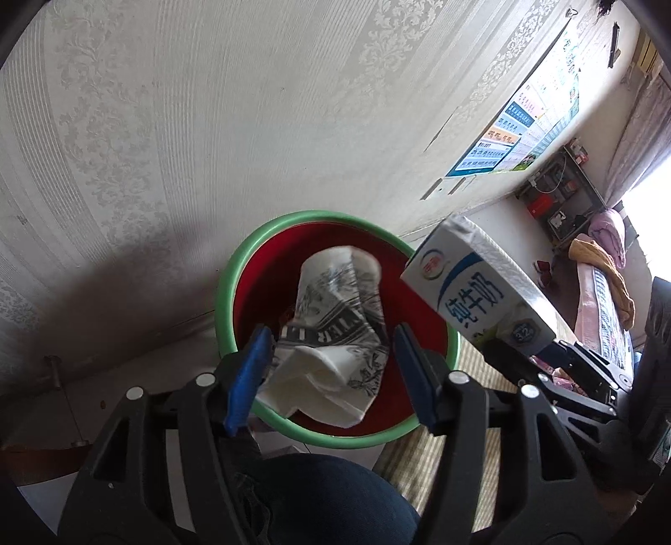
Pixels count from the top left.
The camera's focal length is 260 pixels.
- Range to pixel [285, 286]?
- About 37.8 centimetres from the camera.
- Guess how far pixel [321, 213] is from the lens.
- 27.8 centimetres or so.
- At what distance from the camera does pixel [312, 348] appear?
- About 10.9 centimetres.
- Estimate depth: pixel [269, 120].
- Roughly 21.9 centimetres from the viewpoint.
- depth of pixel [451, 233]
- Pixel [451, 233] sits about 13.4 centimetres away.
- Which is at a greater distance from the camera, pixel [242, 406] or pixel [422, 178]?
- Pixel [422, 178] sits farther back.
